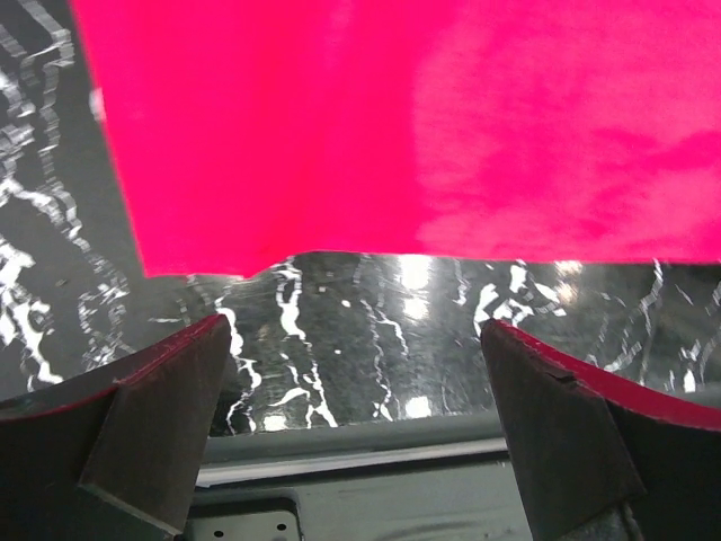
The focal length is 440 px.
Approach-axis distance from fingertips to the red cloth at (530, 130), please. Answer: 10.4 centimetres
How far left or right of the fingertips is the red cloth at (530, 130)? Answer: right 8.0 centimetres
